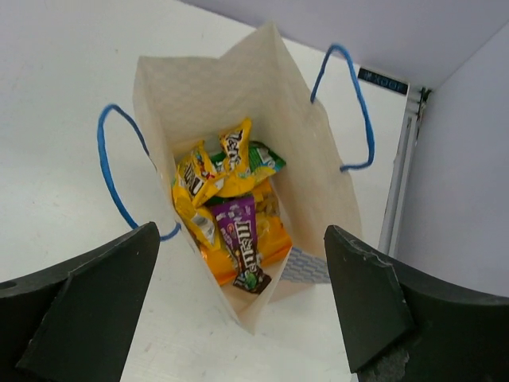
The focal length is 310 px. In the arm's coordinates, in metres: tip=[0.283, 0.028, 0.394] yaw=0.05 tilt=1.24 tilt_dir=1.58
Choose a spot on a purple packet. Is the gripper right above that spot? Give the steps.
Purple packet: pixel (235, 215)
Going straight down, the gripper lands at: (227, 282)
Error right in the image ≈ 0.007 m
Error up in the image ≈ 0.088 m
Image right, in the arm's axes = (cos(yaw), sin(yaw)) = (cos(0.05), sin(0.05)) = (0.999, 0.050)
Image up, in the arm's axes = (-sin(yaw), cos(yaw)) = (-0.050, 0.999)
Move = error right * image right + error up * image up = 0.007 * (0.999, 0.050) + 0.088 * (-0.050, 0.999) = (0.003, 0.088) m
Target = tip + move = (0.283, 0.028) + (0.003, 0.088) = (0.286, 0.116) m
Distance to move = sqrt(0.003^2 + 0.088^2) = 0.088 m
Lined up (within 0.02 m)? 0.088 >= 0.02, so no
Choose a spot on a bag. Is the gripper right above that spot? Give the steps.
Bag: pixel (188, 99)
Going straight down, the gripper lands at: (227, 282)
Error right in the image ≈ -0.056 m
Error up in the image ≈ 0.194 m
Image right, in the arm's axes = (cos(yaw), sin(yaw)) = (cos(0.05), sin(0.05)) = (0.999, 0.050)
Image up, in the arm's axes = (-sin(yaw), cos(yaw)) = (-0.050, 0.999)
Move = error right * image right + error up * image up = -0.056 * (0.999, 0.050) + 0.194 * (-0.050, 0.999) = (-0.066, 0.191) m
Target = tip + move = (0.283, 0.028) + (-0.066, 0.191) = (0.217, 0.219) m
Distance to move = sqrt((-0.066)^2 + 0.191^2) = 0.202 m
Lined up (within 0.02 m)? 0.202 >= 0.02, so no
